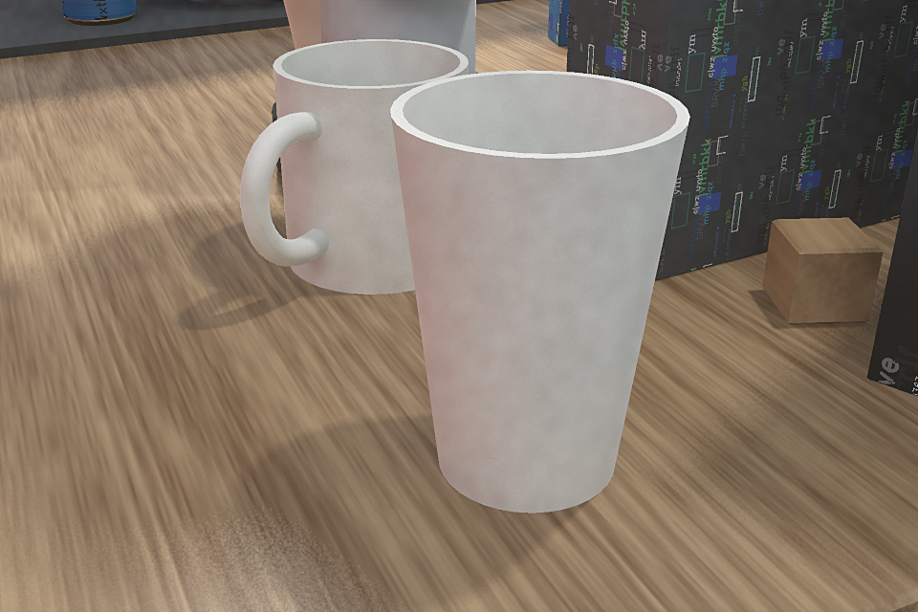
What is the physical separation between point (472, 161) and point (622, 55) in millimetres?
181

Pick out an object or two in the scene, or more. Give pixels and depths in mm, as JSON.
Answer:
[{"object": "mug", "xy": [339, 163], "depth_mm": 384}, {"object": "cup", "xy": [534, 270], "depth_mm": 247}]

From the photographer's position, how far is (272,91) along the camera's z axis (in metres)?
0.657

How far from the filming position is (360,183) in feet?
1.268

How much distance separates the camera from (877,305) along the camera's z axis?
1.309 ft

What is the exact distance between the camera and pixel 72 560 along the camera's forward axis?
10.69 inches

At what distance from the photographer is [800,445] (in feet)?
1.042

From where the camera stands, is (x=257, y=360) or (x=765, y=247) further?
(x=765, y=247)

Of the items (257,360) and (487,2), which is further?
(487,2)

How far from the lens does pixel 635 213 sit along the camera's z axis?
247 mm

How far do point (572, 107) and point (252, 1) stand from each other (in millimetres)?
622

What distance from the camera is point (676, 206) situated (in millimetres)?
406

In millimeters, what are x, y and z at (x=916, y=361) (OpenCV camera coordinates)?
(145, 18, 337)

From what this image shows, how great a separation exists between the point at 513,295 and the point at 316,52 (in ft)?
0.696

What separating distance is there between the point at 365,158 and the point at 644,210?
0.516ft

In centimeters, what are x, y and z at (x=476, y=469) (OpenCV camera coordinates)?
(0.5, 4.4, 28.6)

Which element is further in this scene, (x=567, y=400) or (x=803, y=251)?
(x=803, y=251)

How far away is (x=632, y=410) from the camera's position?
33.4 cm
